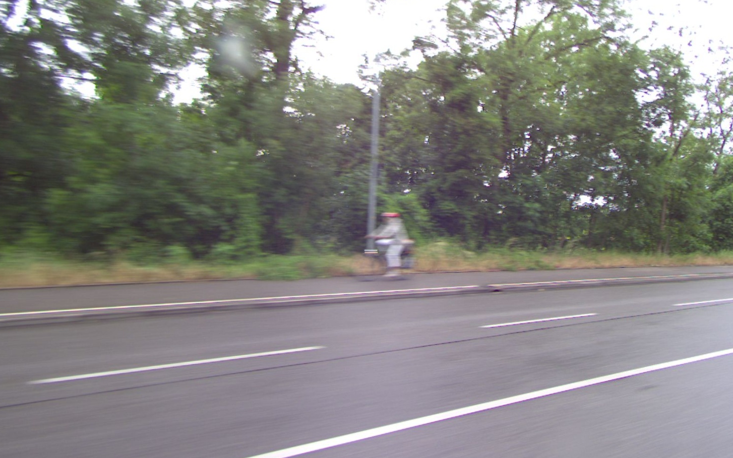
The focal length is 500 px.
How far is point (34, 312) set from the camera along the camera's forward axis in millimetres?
7922

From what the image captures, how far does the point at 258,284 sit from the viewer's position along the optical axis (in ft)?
37.6

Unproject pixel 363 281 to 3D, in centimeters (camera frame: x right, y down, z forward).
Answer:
(-7, 126, 1222)

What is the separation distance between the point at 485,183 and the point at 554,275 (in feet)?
25.3

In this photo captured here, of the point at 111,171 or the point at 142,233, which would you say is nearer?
the point at 111,171

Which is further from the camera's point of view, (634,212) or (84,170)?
(634,212)

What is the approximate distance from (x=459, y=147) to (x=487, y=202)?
9.56 feet

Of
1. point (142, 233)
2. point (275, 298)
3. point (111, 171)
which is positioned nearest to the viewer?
point (275, 298)

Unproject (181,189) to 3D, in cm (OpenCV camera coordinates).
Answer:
(-511, -106, 1398)

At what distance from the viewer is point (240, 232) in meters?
14.2

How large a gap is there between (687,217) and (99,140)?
28.7 metres

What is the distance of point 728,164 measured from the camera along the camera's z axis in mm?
30388

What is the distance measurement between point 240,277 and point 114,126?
5.24 metres

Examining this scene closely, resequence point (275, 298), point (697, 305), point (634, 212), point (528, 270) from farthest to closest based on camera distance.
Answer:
point (634, 212) → point (528, 270) → point (697, 305) → point (275, 298)

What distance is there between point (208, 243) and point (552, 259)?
40.6 ft

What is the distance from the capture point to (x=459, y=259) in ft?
53.9

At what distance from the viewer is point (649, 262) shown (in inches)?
846

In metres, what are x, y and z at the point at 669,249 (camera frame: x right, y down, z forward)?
(16.60, 1.10, 26.56)

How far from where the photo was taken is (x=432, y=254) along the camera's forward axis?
1608 centimetres

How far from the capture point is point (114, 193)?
12770 millimetres

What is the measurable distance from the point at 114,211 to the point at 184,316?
228 inches

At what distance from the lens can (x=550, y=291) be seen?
40.3 ft

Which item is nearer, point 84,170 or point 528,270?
point 84,170
